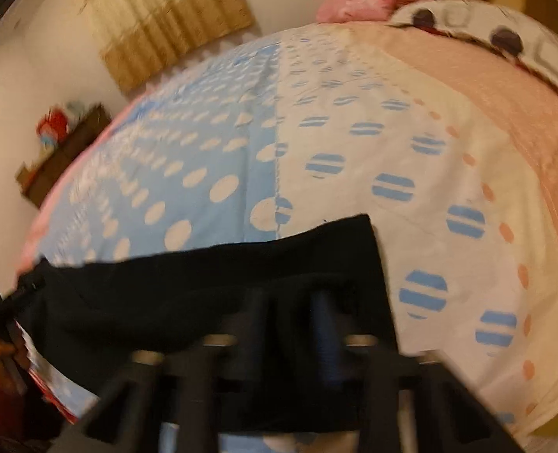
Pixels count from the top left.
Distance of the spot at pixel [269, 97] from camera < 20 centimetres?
nope
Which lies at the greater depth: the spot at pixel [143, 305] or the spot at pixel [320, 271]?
the spot at pixel [143, 305]
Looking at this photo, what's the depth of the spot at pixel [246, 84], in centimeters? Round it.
40 centimetres
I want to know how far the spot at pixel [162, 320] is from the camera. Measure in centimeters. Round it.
14 centimetres
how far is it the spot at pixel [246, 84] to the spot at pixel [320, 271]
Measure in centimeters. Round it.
41 centimetres
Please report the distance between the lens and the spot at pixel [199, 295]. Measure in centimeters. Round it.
14 centimetres
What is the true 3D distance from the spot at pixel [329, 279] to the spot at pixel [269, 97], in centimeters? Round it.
29 centimetres
